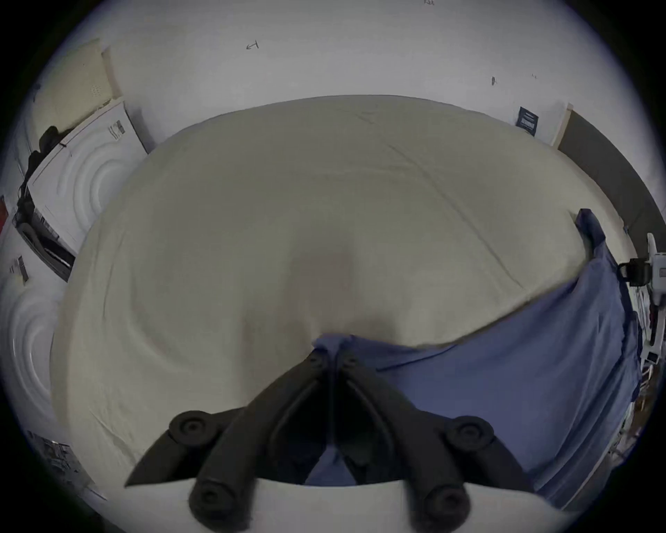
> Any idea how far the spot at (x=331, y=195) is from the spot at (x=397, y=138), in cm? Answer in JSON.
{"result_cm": 19}
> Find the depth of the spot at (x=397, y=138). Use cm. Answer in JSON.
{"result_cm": 26}
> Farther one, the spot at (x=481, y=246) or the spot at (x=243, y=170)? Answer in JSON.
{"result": "spot at (x=243, y=170)"}
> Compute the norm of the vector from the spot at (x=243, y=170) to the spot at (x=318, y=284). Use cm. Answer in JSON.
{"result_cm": 20}
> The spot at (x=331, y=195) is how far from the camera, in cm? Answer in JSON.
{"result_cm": 18}
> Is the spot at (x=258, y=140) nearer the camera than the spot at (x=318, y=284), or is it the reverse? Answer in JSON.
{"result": "spot at (x=318, y=284)"}
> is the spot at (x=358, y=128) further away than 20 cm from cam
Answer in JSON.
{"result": true}
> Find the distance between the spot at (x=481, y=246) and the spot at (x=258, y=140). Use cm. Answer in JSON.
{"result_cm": 37}
